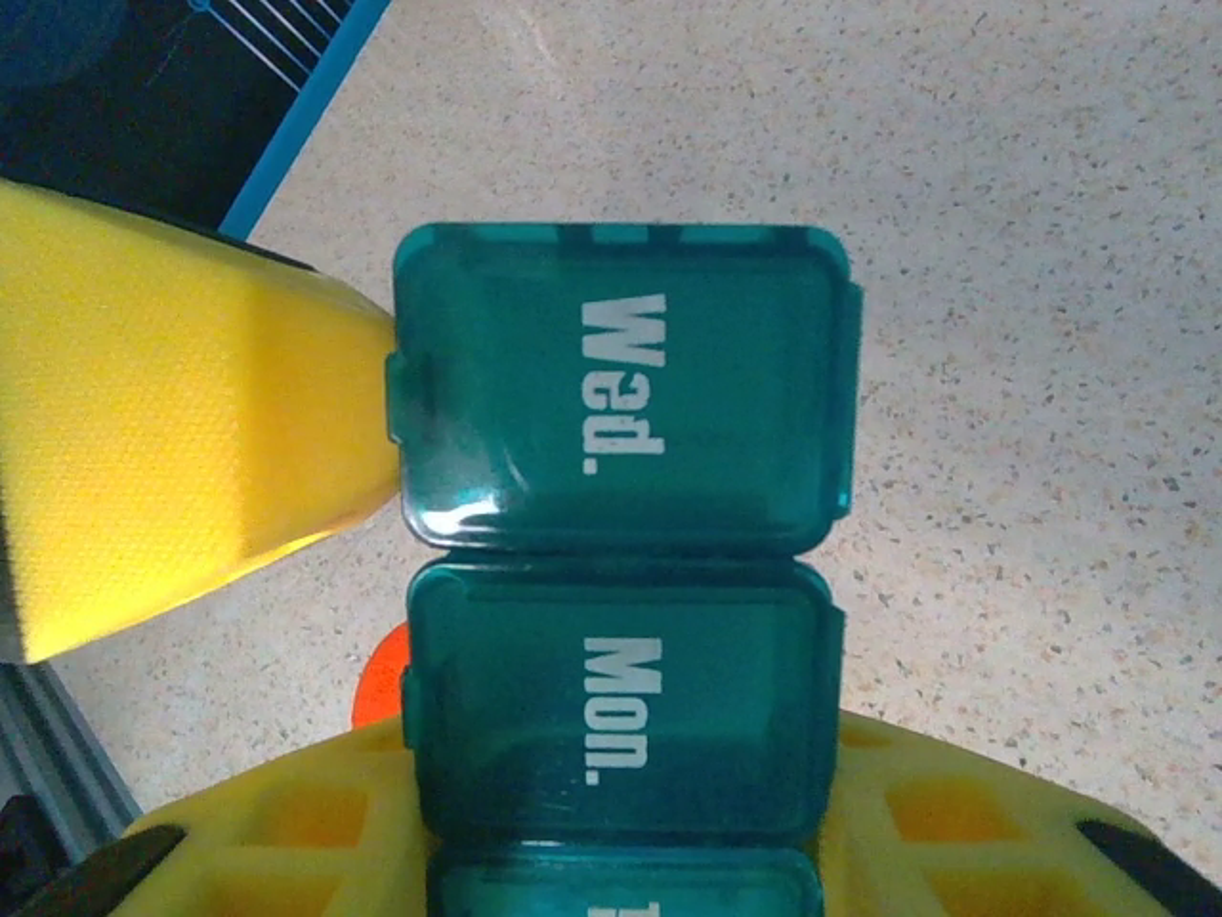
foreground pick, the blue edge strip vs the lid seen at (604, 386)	the lid
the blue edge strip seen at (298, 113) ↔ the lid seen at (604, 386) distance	27 in
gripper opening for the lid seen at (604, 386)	1 in
